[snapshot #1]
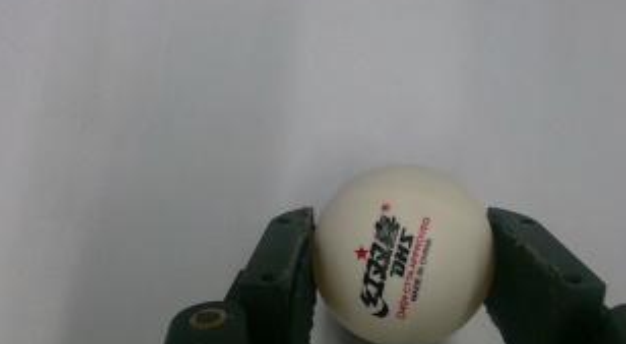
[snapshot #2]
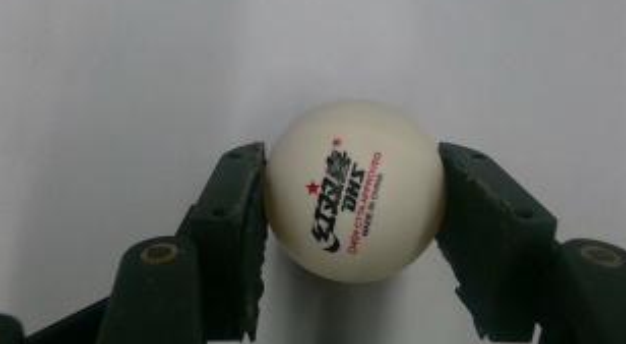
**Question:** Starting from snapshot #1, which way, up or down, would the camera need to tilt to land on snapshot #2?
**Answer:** Down.

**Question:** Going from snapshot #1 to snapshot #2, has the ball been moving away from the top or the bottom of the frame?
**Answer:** The bottom.

